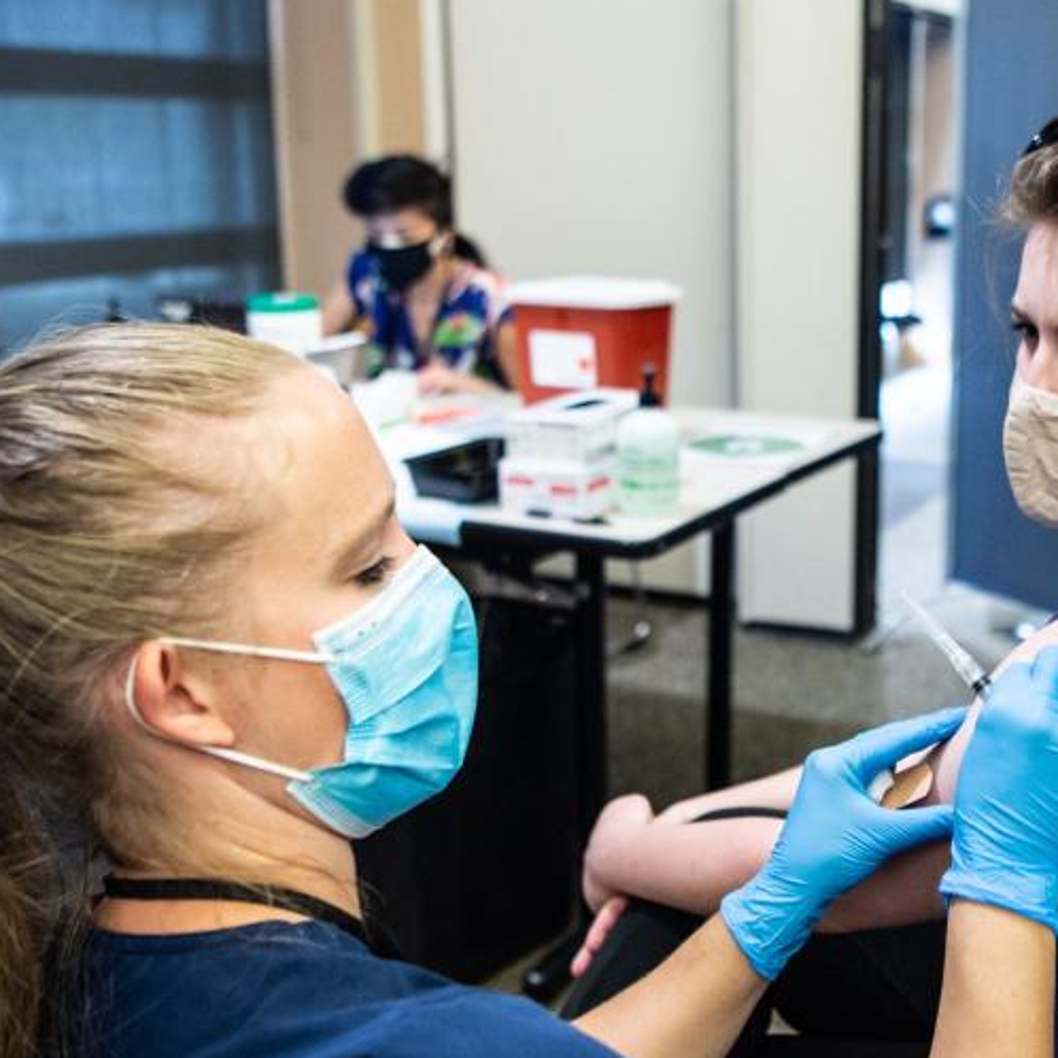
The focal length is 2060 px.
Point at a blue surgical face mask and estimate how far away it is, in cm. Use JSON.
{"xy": [379, 697], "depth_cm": 108.2}
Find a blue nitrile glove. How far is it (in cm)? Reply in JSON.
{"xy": [1029, 791], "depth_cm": 106.6}
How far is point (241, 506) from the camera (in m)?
1.005
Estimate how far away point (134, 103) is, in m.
3.646
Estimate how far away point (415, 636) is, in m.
1.098
